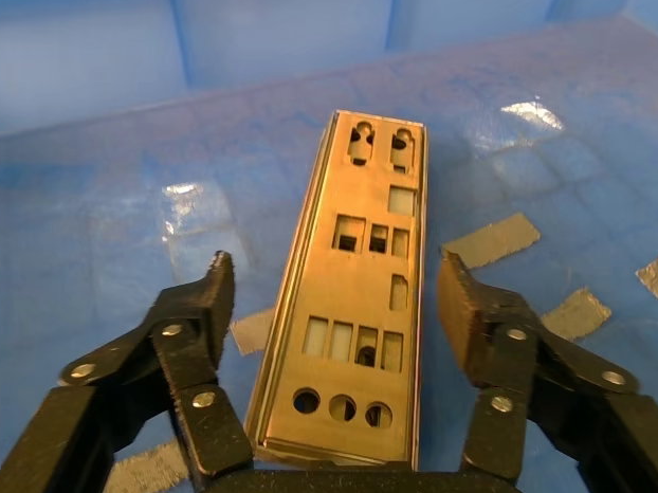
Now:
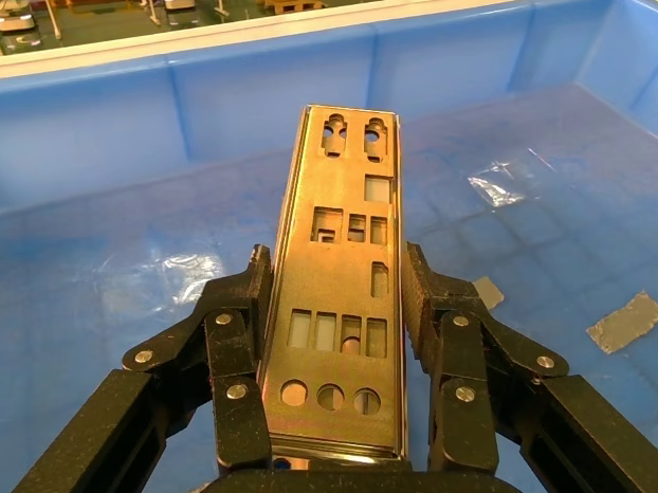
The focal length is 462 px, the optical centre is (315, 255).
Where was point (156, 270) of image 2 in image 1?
[149, 199]
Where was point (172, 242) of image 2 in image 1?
[169, 171]
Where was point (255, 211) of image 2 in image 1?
[262, 140]
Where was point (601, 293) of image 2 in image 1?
[652, 234]
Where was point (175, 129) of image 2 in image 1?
[173, 47]
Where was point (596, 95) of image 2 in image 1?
[646, 27]
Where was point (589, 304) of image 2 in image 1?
[639, 245]
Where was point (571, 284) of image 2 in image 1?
[618, 223]
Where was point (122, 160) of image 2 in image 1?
[114, 81]
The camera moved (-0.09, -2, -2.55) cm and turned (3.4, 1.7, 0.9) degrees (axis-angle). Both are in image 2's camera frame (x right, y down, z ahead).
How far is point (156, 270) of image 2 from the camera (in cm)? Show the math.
Match in image 1: (149, 199)
Lens distortion: small
Without the rotation = (149, 199) rotated by (-3.4, -1.7, -0.9) degrees = (134, 229)
Disparity in y = 229 - 270 = -41 px
Pixels from centre = 229 - 255 = -26 px
Depth = (focal length * move down - pixels from centre * move ahead) / disparity = (462 * (-2) - (-26) * (-2.55)) / (-41) = (-924 - 66.3) / (-41) = -990.3 / (-41) = 24.2 cm
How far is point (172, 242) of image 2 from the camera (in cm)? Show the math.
Match in image 1: (169, 171)
Lens distortion: small
Without the rotation = (169, 171) rotated by (-3.4, -1.7, -0.9) degrees = (154, 201)
Disparity in y = 201 - 242 = -41 px
Pixels from centre = 201 - 255 = -54 px
Depth = (focal length * move down - pixels from centre * move ahead) / disparity = (462 * (-2) - (-54) * (-2.55)) / (-41) = (-924 - 137.7) / (-41) = -1061.7 / (-41) = 25.9 cm
